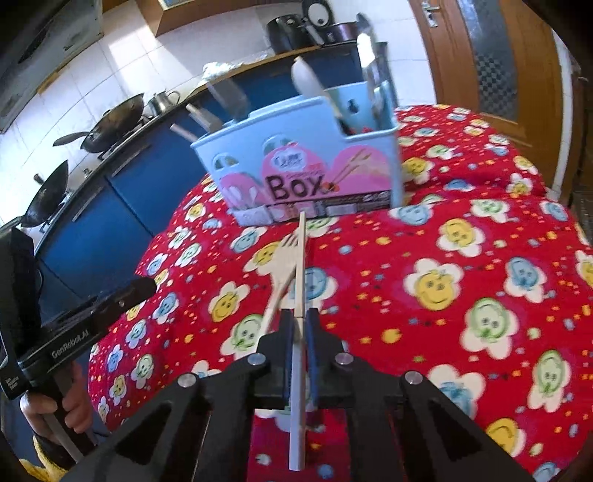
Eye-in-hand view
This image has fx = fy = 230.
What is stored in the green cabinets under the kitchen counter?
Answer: The cabinets are blue, and their contents aren't visible.
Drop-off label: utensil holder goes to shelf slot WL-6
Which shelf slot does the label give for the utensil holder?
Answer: Slot WL-6
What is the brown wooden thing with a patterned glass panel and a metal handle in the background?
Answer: Door
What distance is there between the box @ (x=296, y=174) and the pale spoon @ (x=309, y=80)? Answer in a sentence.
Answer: The actual distance between the box @ (x=296, y=174) and the pale spoon @ (x=309, y=80) is close to 9.3 centimeters.
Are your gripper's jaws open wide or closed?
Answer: The jaws are closed around a thin, pale stick.
